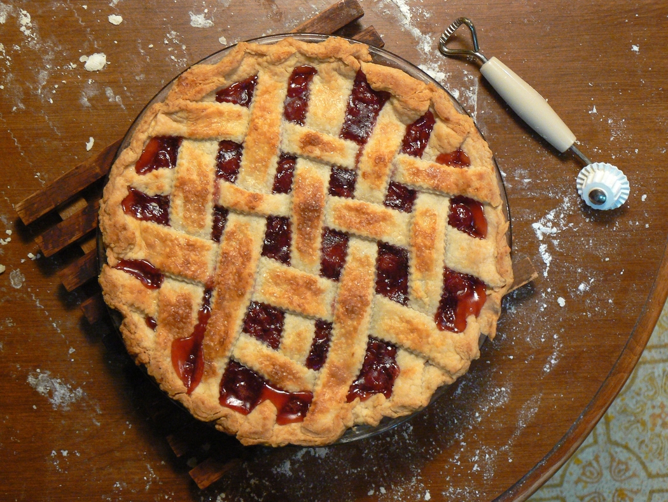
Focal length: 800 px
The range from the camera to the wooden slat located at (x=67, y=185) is 48.3 centimetres.
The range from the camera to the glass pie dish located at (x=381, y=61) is 48.0 centimetres.
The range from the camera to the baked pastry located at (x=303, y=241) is 44.2 centimetres.
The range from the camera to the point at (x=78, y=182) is 48.5 centimetres.
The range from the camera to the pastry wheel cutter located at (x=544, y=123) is 49.8 centimetres.
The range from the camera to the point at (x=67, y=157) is 50.1 centimetres.
